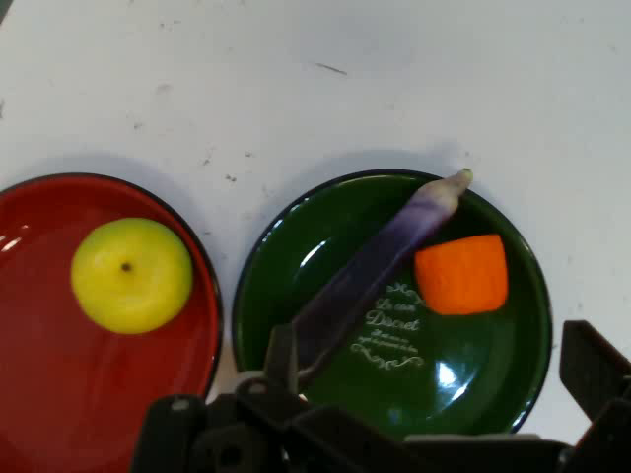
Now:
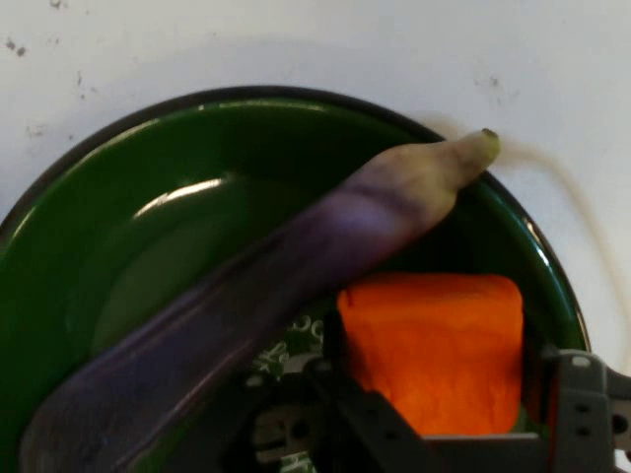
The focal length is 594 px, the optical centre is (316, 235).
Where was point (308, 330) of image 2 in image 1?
[399, 290]
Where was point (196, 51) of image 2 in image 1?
[319, 165]
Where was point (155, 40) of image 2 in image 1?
[298, 163]
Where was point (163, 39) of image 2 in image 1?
[302, 162]
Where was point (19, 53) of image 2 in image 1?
[233, 181]
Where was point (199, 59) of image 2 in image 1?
[321, 168]
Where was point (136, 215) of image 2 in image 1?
[304, 246]
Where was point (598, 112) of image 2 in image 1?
[522, 159]
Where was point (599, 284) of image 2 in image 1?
[543, 241]
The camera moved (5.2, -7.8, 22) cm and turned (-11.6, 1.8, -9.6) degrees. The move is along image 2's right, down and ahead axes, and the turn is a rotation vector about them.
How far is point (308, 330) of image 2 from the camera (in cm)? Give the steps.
Same point in image 1: (399, 290)
Lens distortion: small
With the camera's turn undone = (399, 290) rotated by (11.6, -1.8, 9.6) degrees = (380, 181)
Shift in y = 181 - 330 = -149 px
Pixels from centre = 181 - 235 = -54 px
Depth = (focal length * move down - pixels from centre * move ahead) / shift = (594 * (-7.8) - (-54) * 22) / (-149) = (-4633.2 - (-1188)) / (-149) = -3445.2 / (-149) = 23.1 cm
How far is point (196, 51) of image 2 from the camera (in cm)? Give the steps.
Same point in image 1: (319, 165)
Lens distortion: small
With the camera's turn undone = (319, 165) rotated by (11.6, -1.8, 9.6) degrees = (323, 39)
Shift in x = 323 - 196 = 127 px
Pixels from centre = 323 - 316 = 7 px
Depth = (focal length * move right - pixels from centre * move ahead) / shift = (594 * 5.2 - 7 * 22) / 127 = (3088.8 - 154) / 127 = 2934.8 / 127 = 23.1 cm
